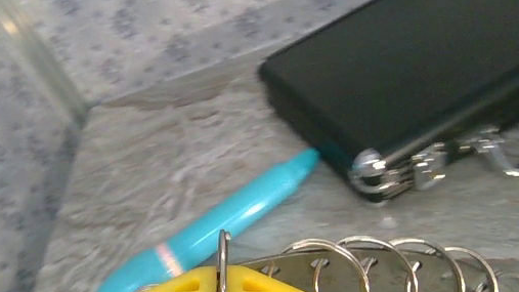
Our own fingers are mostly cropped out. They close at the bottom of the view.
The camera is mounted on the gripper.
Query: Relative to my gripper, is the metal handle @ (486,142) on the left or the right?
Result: right
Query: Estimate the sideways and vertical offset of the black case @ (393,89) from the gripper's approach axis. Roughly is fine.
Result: 15cm to the right, 4cm down
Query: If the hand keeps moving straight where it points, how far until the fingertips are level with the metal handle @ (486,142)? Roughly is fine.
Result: 22cm
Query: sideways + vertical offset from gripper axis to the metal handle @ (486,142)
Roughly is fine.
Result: 21cm to the right, 7cm down
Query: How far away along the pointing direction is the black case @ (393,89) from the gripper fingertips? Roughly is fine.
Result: 26cm
